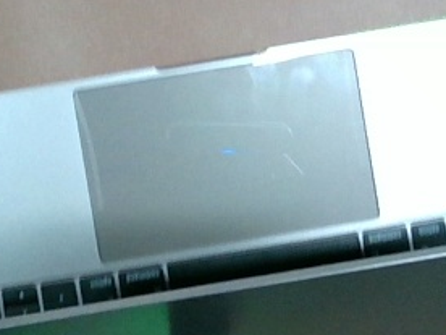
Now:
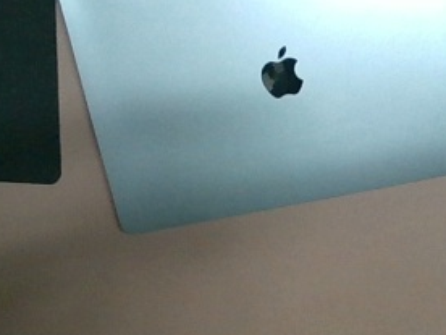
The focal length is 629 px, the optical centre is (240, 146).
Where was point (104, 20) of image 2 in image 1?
out of view
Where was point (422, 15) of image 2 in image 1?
out of view
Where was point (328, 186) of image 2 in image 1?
out of view
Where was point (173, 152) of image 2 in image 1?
out of view
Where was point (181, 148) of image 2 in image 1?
out of view
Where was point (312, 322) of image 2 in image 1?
out of view
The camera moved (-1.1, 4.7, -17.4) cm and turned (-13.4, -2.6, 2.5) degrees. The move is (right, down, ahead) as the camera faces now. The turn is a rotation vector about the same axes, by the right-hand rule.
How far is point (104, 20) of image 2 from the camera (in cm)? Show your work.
Match in image 1: out of view, so can't triangulate
Depth ≈ 47.6 cm
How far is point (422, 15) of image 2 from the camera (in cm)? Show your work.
Match in image 1: out of view, so can't triangulate
Depth ≈ 46.9 cm
